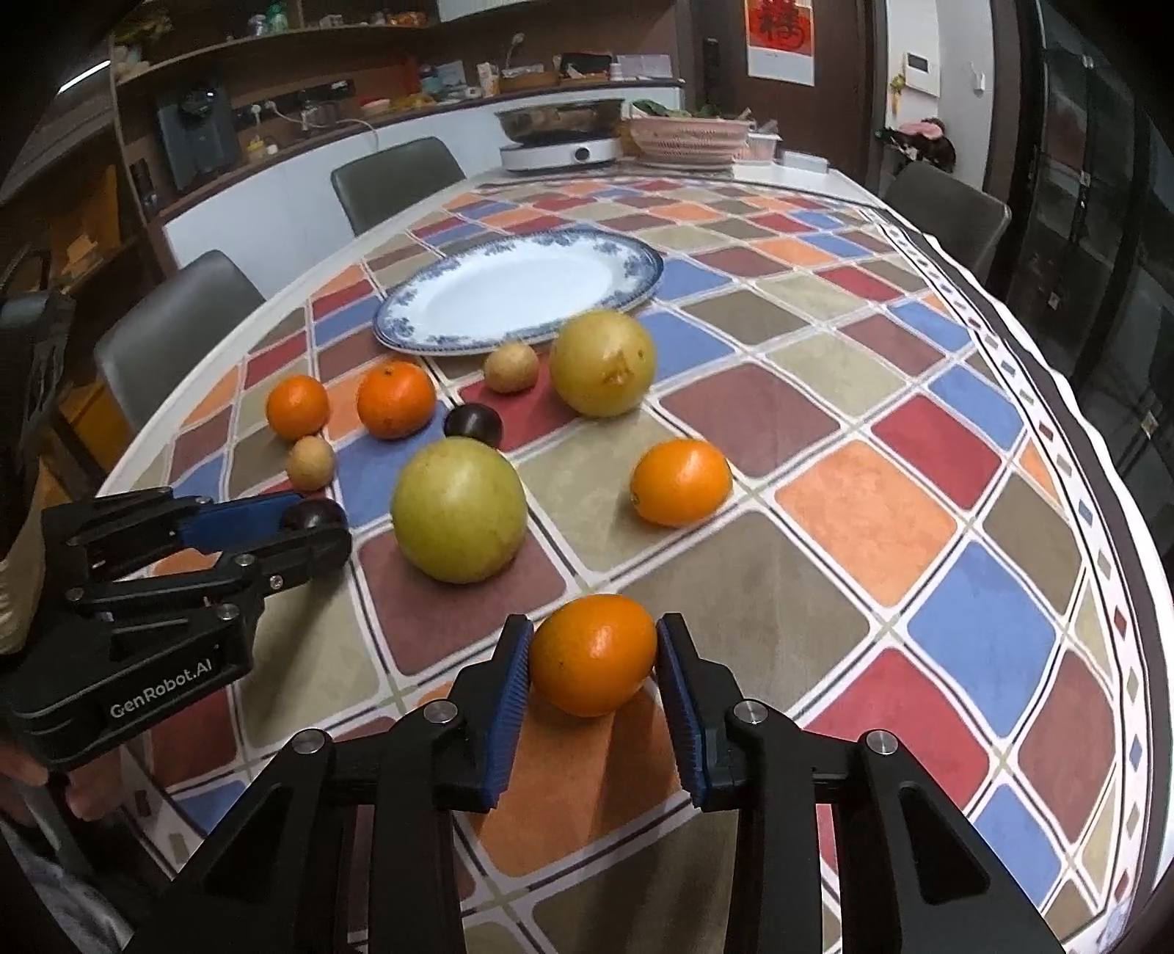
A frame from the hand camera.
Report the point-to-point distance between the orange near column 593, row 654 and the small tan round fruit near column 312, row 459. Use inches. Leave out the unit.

6.5

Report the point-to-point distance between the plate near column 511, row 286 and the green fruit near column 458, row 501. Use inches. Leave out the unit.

9.5

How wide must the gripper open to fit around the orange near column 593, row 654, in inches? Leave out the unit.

1.1

